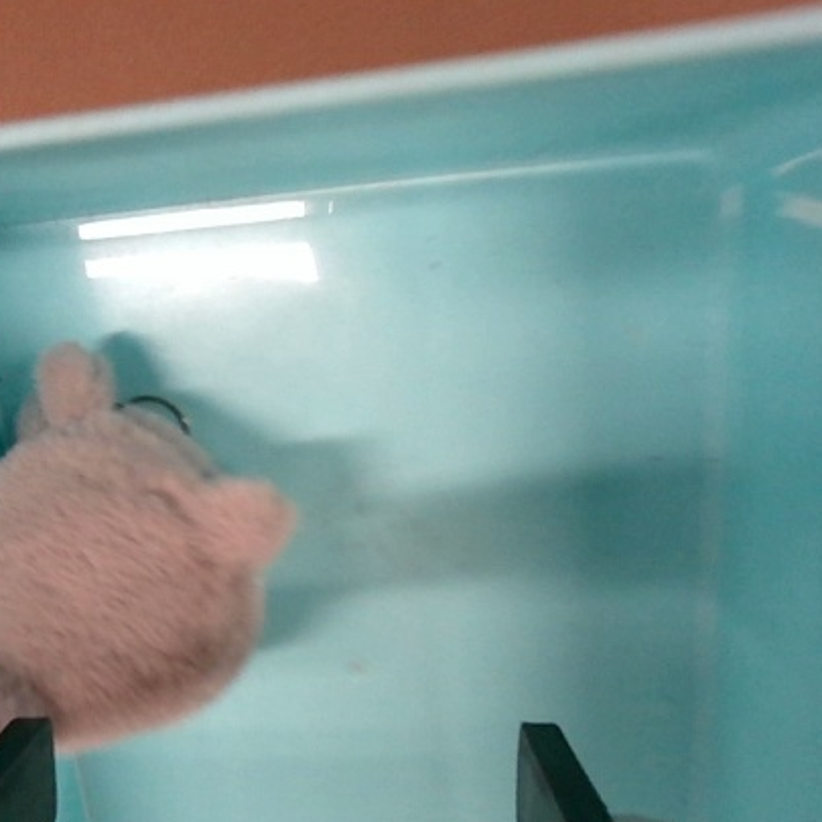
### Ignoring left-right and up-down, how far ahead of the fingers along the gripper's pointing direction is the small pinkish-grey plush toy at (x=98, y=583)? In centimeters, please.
2.2 centimeters

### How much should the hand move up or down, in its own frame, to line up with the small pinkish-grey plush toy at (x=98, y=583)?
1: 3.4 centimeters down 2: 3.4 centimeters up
2

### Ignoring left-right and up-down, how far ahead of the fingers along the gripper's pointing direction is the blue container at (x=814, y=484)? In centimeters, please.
1.8 centimeters

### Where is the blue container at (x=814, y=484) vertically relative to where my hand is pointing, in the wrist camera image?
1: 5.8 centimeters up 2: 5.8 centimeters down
1

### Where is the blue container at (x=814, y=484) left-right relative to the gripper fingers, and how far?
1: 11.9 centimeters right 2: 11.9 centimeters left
1

